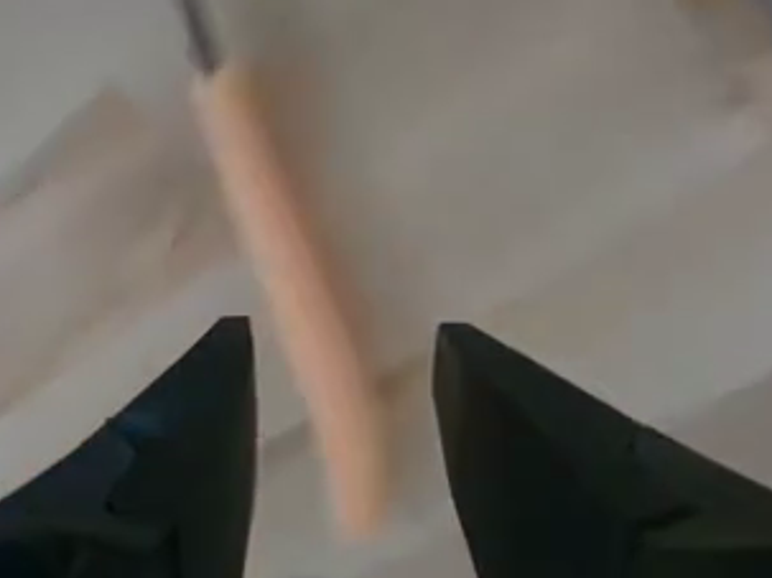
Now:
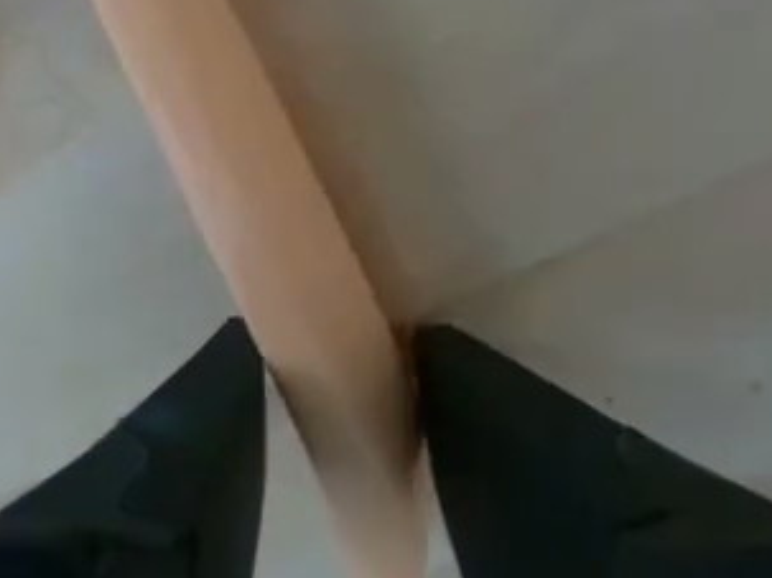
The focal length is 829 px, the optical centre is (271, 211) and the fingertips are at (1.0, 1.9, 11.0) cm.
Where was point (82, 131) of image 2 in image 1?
[230, 256]
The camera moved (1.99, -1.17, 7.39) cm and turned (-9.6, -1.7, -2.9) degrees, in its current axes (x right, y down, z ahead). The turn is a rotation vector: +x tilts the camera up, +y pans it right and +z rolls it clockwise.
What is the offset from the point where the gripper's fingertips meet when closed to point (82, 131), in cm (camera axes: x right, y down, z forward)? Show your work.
In image 1: (230, 256)
Lens distortion: small
With the camera's turn undone = (230, 256) rotated by (9.6, 1.7, 2.9) degrees = (256, 115)
Parallax in x = 256 - 82 = 174 px
Pixels from centre = 256 - 271 = -15 px
Depth = (focal length * move right - pixels from centre * move ahead) / parallax = (829 * 1.99 - (-15) * 7.39) / 174 = (1649.71 - (-110.85)) / 174 = 1760.56 / 174 = 10.1 cm
Right of the camera = (x - centre x) * depth / focal length = (82 - 271) * 10.1 / 829 = -2.3 cm
Down from the camera = (y - centre y) * depth / focal length = (131 - 211) * 10.1 / 829 = -1.0 cm
From the fingertips = (right, down, depth) - fingertips = (-2.3, -1.0, 10.1) - (1.0, 1.9, 11.0) = (-3.3, -2.9, -0.9) cm
Would closing now pinch that exact spot? no
